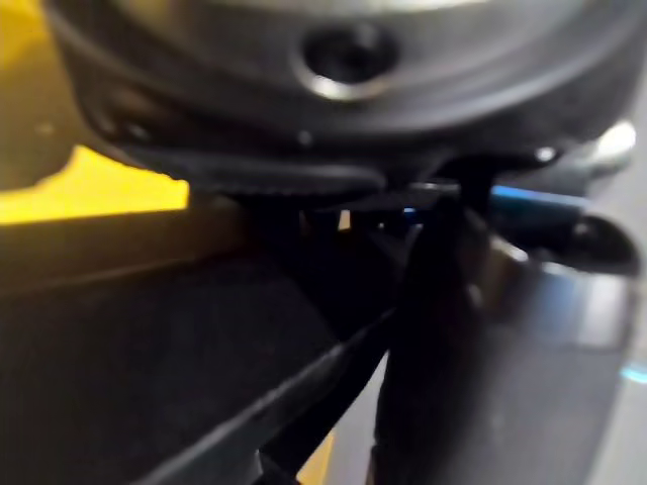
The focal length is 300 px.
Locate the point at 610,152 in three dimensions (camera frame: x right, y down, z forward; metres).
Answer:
(0.048, -0.018, 0.052)

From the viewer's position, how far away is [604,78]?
44mm

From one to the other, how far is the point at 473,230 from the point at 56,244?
0.090 m

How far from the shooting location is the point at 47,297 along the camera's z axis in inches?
2.42

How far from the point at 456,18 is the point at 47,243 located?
0.091 meters

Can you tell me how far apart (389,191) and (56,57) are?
0.094 meters

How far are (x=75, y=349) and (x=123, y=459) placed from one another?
0.023m

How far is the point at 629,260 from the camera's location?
47mm

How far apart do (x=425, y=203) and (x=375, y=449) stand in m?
0.063

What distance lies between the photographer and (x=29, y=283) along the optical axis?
0.064 m

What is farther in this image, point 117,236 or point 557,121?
point 117,236

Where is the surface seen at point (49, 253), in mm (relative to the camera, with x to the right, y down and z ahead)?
(-65, -1, 68)

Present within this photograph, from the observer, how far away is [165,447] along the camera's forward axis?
5.2 cm

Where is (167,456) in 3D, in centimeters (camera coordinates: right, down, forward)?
(-2.9, 3.4, 5.1)

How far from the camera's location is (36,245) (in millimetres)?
67

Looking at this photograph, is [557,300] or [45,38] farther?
[45,38]

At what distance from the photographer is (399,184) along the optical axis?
0.061 m

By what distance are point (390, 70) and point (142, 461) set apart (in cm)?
7.2

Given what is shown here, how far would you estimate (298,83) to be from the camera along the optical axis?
1.74 inches

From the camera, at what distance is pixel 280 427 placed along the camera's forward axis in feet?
0.240
